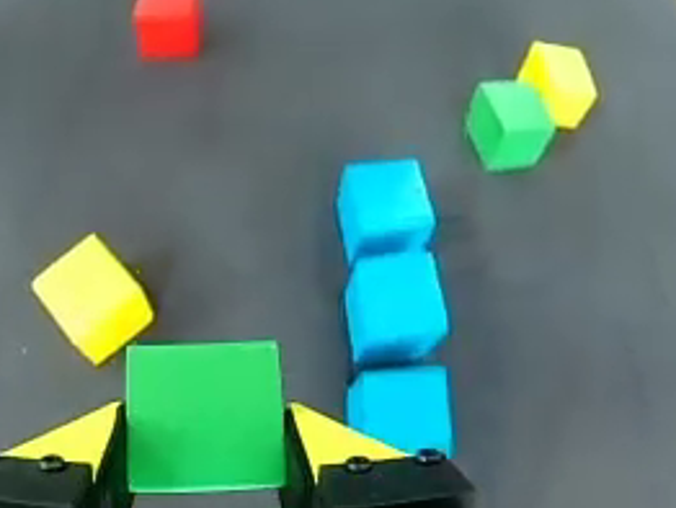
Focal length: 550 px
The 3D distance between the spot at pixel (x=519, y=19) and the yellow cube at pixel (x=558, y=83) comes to nine centimetres.
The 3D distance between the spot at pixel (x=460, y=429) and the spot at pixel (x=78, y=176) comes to twenty centimetres.
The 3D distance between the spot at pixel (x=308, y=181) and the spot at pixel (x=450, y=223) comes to seven centimetres.
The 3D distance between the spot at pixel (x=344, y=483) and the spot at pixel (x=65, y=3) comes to thirty-two centimetres.
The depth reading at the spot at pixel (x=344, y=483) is eight centimetres.
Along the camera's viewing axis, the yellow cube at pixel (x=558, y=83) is twenty-five centimetres out.
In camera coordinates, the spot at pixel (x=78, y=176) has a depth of twenty-three centimetres.
